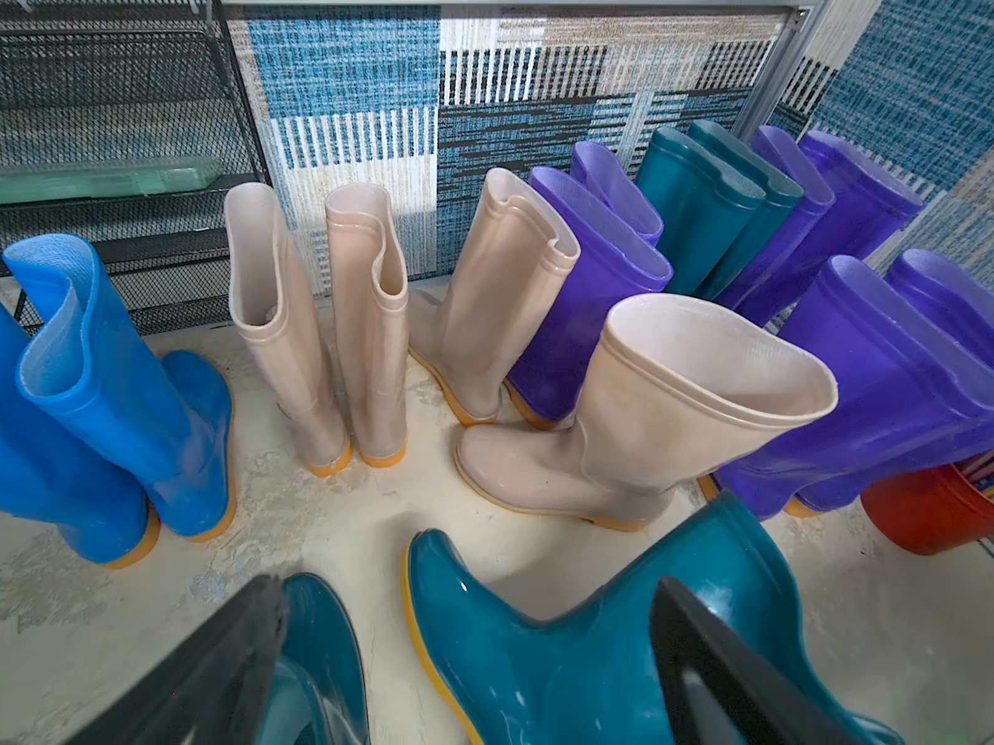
Would translating the gripper in the image's +x direction increase its horizontal distance from the orange-yellow sole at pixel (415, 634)? Write 1 for yes and 0 for no.
1
To get to the paper-stuffed beige boot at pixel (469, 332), does the orange-yellow sole need to travel up or down in the frame?
up
